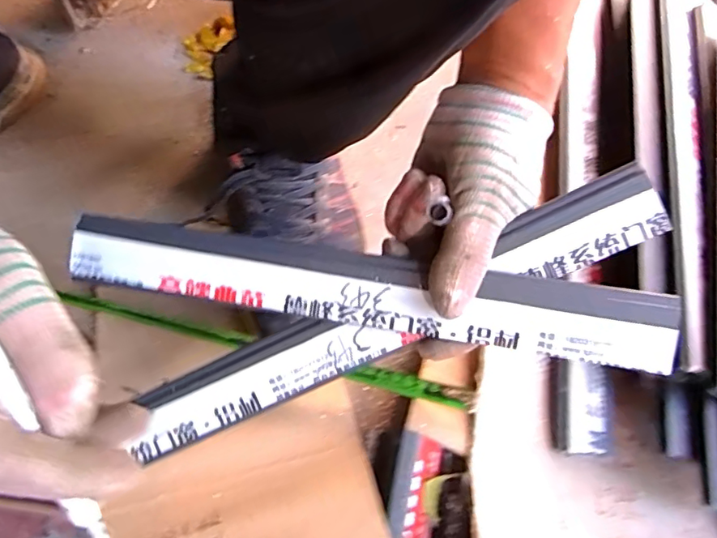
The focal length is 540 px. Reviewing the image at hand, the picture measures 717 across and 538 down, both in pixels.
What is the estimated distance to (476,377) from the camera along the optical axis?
1.342ft

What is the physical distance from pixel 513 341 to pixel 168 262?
204 millimetres

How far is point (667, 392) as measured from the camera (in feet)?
1.26

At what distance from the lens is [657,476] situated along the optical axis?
39.1 centimetres

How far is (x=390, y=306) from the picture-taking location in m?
0.30

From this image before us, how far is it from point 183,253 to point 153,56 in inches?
14.85

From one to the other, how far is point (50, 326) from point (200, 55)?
0.45m

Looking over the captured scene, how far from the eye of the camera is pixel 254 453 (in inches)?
15.60

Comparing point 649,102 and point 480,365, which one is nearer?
point 480,365

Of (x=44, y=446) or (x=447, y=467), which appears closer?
(x=44, y=446)

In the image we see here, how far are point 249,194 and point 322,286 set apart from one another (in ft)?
0.49

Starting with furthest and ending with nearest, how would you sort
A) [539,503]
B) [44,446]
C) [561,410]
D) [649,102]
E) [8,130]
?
[8,130], [649,102], [561,410], [539,503], [44,446]

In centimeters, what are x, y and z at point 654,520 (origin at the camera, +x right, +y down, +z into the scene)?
(20.6, 17.5, 37.3)

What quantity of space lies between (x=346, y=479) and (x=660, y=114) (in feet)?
1.35

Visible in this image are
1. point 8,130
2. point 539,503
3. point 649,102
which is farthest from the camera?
point 8,130

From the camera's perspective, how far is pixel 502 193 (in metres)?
0.29

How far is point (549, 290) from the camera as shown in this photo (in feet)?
0.98

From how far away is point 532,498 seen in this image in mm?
371

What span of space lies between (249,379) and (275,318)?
3.99 inches

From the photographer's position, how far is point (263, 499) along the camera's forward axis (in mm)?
370

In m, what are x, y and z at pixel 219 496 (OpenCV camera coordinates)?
(-0.096, 0.157, 0.370)

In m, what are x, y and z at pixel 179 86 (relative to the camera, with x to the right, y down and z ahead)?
(-0.191, -0.195, 0.571)

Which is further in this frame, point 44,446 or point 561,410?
point 561,410
